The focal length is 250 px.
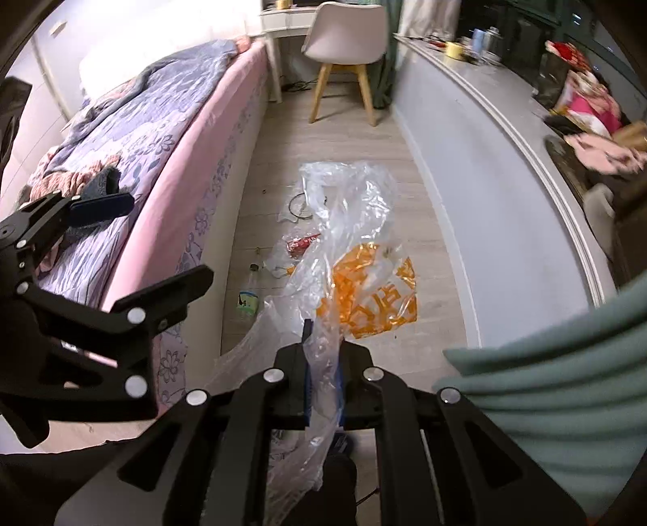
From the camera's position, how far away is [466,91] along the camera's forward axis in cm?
60.8

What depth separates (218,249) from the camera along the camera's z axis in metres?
0.837

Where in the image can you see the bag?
[352, 251]

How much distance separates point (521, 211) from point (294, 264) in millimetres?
800

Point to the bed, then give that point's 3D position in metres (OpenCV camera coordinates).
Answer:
[194,170], at (-0.330, -0.260, 0.551)

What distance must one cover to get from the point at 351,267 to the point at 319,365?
0.142 ft

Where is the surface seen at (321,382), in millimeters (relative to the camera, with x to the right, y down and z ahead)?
(0, 45, 91)

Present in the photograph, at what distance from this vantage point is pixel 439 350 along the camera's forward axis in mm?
773

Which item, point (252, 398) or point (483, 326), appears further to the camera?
point (483, 326)

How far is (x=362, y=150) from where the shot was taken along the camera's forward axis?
121.9 centimetres

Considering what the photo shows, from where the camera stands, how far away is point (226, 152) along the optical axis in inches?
29.84

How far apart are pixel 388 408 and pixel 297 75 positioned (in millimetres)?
2244

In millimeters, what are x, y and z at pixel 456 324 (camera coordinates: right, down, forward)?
(510, 205, 809)

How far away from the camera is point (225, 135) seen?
0.713 metres

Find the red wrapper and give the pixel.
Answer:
[301,243]

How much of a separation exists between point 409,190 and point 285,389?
117.8 centimetres

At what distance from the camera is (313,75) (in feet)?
5.219

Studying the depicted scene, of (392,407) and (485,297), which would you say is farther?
(485,297)

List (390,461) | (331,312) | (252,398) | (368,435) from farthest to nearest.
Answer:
(368,435) → (331,312) → (252,398) → (390,461)

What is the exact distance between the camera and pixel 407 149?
4.035 ft
